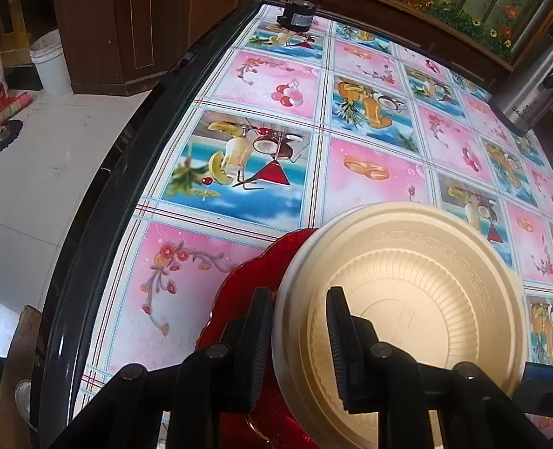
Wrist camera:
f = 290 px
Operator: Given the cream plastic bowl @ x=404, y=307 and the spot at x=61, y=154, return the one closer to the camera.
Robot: The nearer one is the cream plastic bowl @ x=404, y=307.
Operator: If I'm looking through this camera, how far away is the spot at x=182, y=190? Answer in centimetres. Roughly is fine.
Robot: Depth: 25 centimetres.
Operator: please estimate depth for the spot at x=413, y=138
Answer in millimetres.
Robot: About 350 millimetres from the camera.
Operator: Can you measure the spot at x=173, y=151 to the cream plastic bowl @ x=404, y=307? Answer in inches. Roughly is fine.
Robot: I get 10 inches.
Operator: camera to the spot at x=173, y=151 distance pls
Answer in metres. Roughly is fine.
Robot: Depth: 0.27 metres.
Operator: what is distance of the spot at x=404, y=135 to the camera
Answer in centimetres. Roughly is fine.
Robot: It's roughly 35 centimetres from the lens.
